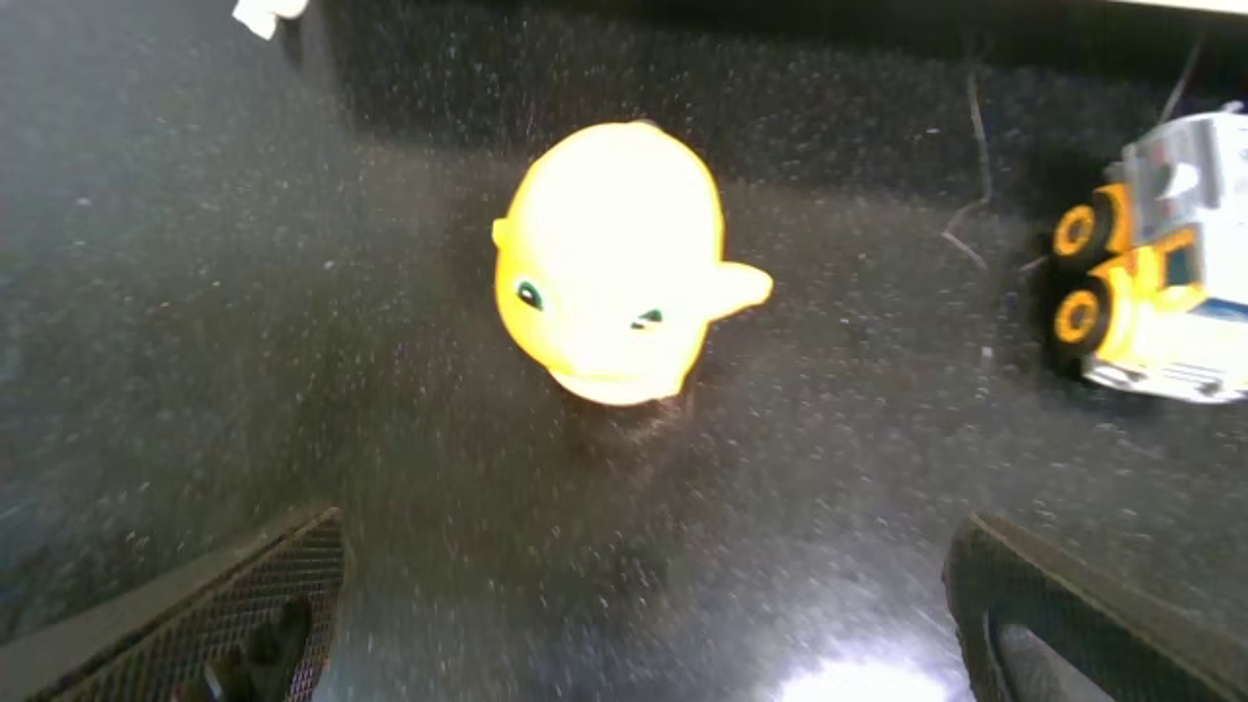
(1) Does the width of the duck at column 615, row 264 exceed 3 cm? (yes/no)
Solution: Yes
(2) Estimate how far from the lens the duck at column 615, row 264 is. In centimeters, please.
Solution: 14.7 cm
